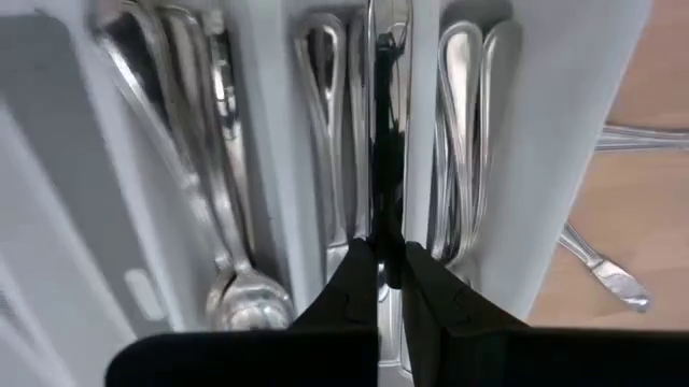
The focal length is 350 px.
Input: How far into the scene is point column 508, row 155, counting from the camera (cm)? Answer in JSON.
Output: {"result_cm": 16.7}
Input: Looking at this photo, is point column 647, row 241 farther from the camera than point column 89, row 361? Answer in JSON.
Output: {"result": true}
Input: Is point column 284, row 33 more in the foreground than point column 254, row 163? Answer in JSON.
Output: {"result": true}
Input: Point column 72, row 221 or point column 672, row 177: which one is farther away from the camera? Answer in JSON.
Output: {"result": "point column 672, row 177"}
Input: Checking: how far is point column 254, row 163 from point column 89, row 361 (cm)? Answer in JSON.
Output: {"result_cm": 14.2}
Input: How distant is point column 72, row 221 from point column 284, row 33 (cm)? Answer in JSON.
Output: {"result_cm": 12.7}
